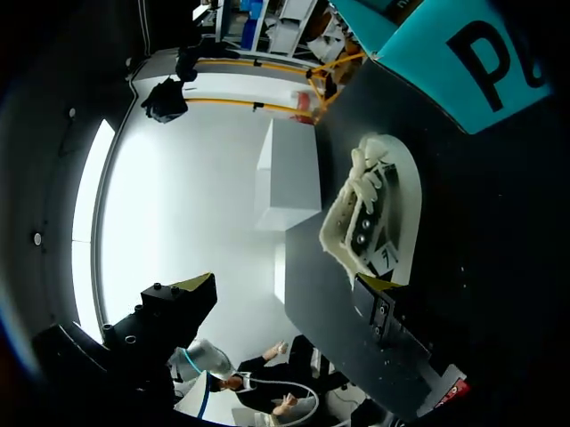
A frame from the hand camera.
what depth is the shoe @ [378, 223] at 203 mm.
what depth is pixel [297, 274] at 653 mm.
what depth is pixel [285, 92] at 2004 mm.
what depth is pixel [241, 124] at 1843 mm.
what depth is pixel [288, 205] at 478 mm.
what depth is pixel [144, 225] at 1422 mm.
